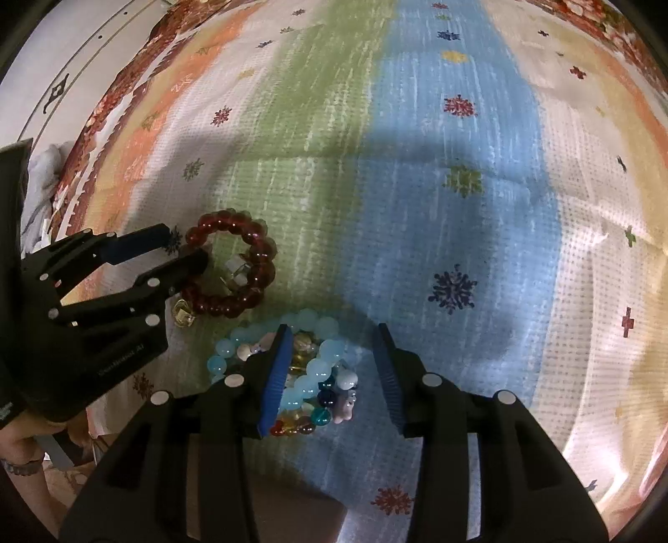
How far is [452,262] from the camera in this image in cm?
11.3

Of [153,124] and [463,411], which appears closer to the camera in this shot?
[463,411]

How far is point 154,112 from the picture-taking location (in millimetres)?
225

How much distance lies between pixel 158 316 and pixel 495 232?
0.542 feet

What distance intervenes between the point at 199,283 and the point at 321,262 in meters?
0.083

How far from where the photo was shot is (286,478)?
11.1cm

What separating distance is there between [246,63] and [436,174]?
0.233m

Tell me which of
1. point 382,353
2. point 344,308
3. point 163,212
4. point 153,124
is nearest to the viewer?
point 382,353

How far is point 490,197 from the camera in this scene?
0.112 meters

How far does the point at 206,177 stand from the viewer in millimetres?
164

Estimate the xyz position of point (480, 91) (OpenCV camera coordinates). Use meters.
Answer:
(0.101, -0.123, 0.123)

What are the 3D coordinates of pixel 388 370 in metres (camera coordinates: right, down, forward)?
(0.021, 0.038, 0.090)

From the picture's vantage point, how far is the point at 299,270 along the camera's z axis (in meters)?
0.133

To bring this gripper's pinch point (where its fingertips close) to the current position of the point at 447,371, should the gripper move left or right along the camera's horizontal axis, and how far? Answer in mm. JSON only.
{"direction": "right", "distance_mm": 52}

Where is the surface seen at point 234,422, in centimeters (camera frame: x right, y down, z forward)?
(-2.8, 4.3, 5.9)

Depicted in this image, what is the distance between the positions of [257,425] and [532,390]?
0.125 metres

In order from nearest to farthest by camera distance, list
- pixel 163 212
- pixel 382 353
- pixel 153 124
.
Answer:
pixel 382 353, pixel 163 212, pixel 153 124

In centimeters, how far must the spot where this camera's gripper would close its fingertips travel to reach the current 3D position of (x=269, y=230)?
7.1

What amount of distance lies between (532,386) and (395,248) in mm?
103

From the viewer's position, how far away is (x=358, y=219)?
0.129m

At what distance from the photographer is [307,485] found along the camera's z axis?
0.107m

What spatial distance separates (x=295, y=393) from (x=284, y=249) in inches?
2.96

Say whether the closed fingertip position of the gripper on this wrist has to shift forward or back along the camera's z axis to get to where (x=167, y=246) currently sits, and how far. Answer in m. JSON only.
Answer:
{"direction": "forward", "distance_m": 0.033}

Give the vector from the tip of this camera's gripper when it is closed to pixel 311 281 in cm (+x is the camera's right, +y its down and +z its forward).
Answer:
(-1.2, -3.1, 0.1)

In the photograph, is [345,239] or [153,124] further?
[153,124]

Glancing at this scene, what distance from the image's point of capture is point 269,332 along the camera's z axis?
12.9 cm

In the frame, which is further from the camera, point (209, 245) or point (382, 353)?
point (209, 245)
